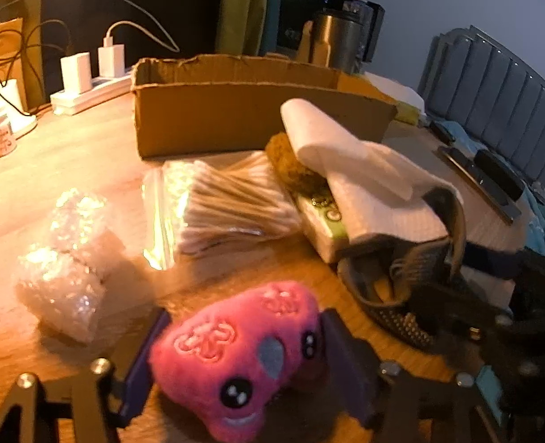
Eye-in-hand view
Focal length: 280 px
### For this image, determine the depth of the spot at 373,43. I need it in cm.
The camera is 146.9 centimetres from the spot at 373,43.

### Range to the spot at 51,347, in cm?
8.8 centimetres.

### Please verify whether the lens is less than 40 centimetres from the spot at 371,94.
Yes

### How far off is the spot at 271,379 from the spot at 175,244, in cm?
Close to 8.3 centimetres.

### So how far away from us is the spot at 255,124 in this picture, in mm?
224 millimetres, roughly.

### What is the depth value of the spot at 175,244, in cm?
I'd estimate 13.3 centimetres.

